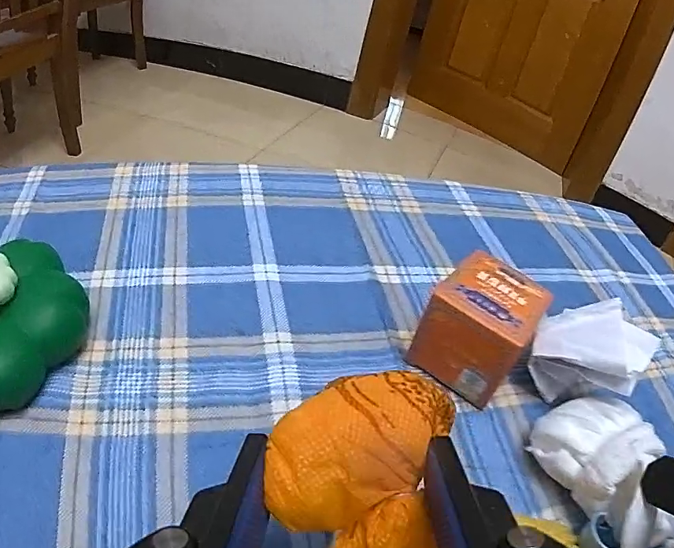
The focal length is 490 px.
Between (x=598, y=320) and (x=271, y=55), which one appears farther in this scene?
(x=271, y=55)

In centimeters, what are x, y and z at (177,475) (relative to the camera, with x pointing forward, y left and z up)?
(16.2, 6.0, -7.3)

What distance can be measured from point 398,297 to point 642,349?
0.420 ft

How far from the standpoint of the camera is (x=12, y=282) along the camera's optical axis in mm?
173

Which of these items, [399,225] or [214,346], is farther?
[399,225]

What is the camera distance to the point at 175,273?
24.0 cm

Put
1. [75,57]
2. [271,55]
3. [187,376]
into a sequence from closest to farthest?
1. [187,376]
2. [75,57]
3. [271,55]

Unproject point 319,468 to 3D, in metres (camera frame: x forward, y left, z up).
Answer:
(0.101, 0.004, -0.043)

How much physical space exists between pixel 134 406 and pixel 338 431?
0.366 feet

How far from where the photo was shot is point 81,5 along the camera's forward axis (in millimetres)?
1406

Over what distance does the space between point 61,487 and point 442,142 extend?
1.80 meters

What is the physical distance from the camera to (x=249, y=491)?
9.3cm

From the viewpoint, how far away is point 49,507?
13.9cm

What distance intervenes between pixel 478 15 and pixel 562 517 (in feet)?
6.54

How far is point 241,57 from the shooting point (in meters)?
1.83

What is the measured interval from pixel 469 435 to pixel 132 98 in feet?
6.12

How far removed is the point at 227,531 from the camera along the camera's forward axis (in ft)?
0.25

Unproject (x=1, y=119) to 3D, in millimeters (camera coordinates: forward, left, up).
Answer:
(1457, 1270, 623)

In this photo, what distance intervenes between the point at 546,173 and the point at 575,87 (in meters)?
0.38

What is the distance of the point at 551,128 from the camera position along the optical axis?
1747 mm

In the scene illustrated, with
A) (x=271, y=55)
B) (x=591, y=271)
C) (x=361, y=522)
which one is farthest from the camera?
(x=271, y=55)

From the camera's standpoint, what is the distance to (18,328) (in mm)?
167

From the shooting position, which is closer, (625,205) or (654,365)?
(654,365)
